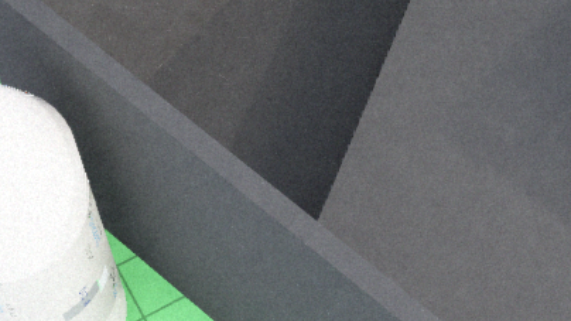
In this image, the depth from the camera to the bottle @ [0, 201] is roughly 609 mm.
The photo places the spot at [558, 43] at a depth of 822 mm.
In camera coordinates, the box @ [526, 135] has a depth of 800 mm.
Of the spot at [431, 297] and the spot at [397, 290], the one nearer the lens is the spot at [397, 290].
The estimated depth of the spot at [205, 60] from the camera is 867 mm.
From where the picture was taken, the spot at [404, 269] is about 770 mm away.
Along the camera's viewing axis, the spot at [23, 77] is 708 mm out.
